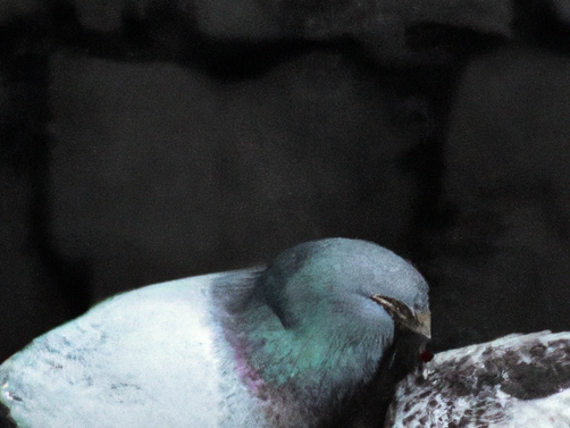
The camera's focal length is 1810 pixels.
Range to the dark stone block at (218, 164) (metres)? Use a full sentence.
The z-distance from the camera to the dark stone block at (218, 164) is 0.917 m.
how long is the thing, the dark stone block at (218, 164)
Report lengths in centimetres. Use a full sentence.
Judging from the image, the dark stone block at (218, 164) is about 18.6 cm long.
